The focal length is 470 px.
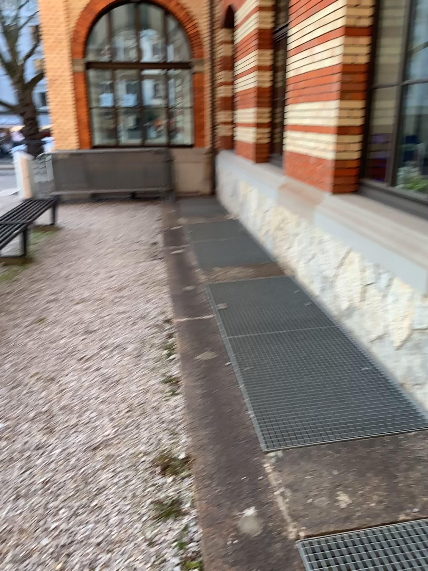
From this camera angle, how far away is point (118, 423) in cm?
267

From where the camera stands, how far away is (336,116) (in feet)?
14.0

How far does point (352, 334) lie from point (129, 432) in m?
1.81

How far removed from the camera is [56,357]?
3422 millimetres

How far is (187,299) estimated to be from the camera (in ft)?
14.5

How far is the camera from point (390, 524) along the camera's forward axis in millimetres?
1926

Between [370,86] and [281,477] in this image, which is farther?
[370,86]

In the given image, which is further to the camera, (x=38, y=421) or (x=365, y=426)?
(x=38, y=421)

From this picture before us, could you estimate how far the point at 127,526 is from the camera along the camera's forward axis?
1.97m

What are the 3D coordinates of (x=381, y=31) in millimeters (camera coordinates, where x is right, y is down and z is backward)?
(1379, -2034, -3877)

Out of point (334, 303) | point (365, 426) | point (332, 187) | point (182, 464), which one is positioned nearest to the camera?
point (182, 464)

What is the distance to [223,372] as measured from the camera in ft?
10.3

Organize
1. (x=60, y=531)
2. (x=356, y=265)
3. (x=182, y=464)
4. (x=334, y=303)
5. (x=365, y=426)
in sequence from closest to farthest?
(x=60, y=531) < (x=182, y=464) < (x=365, y=426) < (x=356, y=265) < (x=334, y=303)

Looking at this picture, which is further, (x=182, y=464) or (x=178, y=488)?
(x=182, y=464)

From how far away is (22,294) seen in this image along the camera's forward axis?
4.69 metres

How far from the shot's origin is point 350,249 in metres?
3.88

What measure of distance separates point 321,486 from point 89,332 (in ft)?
7.58

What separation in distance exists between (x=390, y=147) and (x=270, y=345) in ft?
6.39

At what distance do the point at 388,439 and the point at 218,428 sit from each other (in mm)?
879

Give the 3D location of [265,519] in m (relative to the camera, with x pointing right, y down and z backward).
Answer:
(0.22, 1.00, -1.97)

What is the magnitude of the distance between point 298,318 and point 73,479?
7.21 feet

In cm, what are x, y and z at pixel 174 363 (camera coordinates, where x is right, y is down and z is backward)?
(-27, 59, -330)

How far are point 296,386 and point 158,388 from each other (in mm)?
872
